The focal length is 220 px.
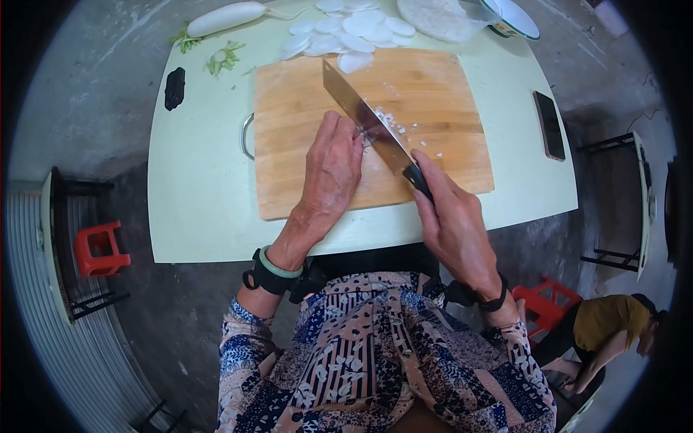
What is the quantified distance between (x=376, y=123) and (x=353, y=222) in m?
0.152

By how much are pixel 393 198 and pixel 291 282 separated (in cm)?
19.2

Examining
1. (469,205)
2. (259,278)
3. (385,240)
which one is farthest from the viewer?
(385,240)

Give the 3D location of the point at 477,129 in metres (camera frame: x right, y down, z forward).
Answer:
(0.225, -0.140, 0.310)

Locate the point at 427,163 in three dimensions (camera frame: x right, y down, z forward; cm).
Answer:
(9.0, -5.2, 22.5)

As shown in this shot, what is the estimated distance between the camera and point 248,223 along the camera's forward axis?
332 millimetres

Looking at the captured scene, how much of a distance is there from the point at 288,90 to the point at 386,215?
0.822 ft

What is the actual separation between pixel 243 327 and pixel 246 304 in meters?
0.038

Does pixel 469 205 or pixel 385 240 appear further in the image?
pixel 385 240

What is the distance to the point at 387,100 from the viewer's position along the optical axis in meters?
0.314

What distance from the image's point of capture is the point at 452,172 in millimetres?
309

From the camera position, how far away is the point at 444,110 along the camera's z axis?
31.0 cm

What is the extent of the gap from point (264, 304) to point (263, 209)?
140mm

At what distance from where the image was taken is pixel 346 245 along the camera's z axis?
0.327m

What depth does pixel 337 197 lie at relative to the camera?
0.260 meters

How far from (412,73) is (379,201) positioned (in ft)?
0.745

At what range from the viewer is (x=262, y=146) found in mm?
318

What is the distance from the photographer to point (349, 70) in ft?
1.016

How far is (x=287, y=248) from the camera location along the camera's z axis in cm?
27.2

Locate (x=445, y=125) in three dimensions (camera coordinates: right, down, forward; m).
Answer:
(0.160, -0.138, 0.310)

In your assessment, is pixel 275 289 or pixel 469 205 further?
pixel 275 289

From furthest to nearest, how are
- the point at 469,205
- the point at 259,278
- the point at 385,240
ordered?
the point at 385,240 > the point at 259,278 > the point at 469,205
